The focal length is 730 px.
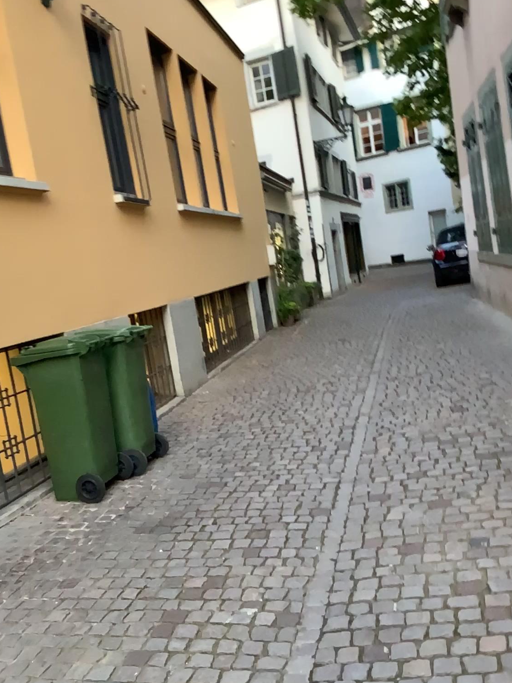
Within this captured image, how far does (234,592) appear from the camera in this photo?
3.12 m

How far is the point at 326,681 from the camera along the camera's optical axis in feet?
7.87

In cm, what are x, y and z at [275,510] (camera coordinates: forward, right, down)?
(404, 10, 93)

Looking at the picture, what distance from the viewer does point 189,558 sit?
11.6ft

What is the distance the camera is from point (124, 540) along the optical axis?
382 centimetres

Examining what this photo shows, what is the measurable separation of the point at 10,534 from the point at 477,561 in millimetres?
2527

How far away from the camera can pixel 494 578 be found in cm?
286

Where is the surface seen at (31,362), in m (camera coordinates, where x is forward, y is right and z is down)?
(4.60, -1.42, 0.13)

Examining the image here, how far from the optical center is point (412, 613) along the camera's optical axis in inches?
107

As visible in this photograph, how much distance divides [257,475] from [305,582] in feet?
5.13

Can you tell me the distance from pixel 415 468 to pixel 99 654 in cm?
227

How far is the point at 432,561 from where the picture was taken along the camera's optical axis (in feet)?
10.2

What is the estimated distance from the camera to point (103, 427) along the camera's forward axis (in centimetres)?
467

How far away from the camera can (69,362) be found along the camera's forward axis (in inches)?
182

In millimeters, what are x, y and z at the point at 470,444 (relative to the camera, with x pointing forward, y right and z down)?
(4599, 1339, 646)
